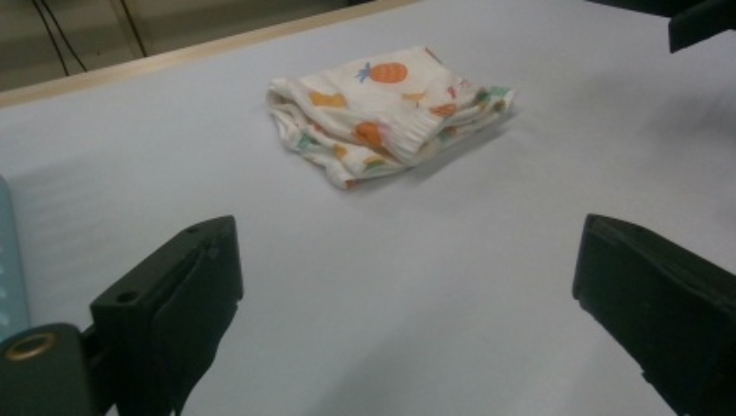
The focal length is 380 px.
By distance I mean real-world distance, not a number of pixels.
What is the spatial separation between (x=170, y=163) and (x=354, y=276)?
152 millimetres

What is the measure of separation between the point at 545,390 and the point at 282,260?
0.416 feet

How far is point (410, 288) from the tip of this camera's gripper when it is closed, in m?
0.07

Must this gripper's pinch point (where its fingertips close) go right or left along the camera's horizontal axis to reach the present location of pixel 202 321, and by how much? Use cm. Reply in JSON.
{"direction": "left", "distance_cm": 4.3}

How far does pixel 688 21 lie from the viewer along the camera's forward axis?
9.80 inches

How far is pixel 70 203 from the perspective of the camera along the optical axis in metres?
0.22

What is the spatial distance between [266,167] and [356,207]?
7.0 cm

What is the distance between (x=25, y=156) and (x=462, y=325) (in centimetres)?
30.0

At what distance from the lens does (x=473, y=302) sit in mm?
169

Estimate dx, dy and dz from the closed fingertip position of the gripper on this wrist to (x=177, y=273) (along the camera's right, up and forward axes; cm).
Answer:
(-4.5, -0.4, -4.5)

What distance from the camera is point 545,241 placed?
195 mm

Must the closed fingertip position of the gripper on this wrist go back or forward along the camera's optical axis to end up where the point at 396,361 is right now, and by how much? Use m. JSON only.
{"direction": "forward", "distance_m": 0.036}

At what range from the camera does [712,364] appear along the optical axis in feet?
0.20

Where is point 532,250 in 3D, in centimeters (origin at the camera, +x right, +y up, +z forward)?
(8.3, -2.1, 19.1)

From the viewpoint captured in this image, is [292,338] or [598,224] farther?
[292,338]

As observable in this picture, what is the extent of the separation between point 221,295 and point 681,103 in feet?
1.22

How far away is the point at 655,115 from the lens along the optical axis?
11.29 inches

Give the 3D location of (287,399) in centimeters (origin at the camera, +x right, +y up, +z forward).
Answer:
(-3.0, -7.1, 14.0)

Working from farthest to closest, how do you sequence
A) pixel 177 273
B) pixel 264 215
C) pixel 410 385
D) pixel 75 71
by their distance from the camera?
pixel 75 71, pixel 264 215, pixel 410 385, pixel 177 273

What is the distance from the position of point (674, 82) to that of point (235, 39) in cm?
46.7

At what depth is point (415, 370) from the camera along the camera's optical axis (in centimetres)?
14.7

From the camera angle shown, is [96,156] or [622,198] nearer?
[622,198]

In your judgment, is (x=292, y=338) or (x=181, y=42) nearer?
(x=292, y=338)

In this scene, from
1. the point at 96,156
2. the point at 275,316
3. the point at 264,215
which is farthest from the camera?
the point at 96,156

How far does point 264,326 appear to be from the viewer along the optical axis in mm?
161

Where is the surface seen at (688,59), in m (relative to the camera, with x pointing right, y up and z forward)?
(0.307, 0.143, 0.359)

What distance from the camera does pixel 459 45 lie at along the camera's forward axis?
1.274 feet
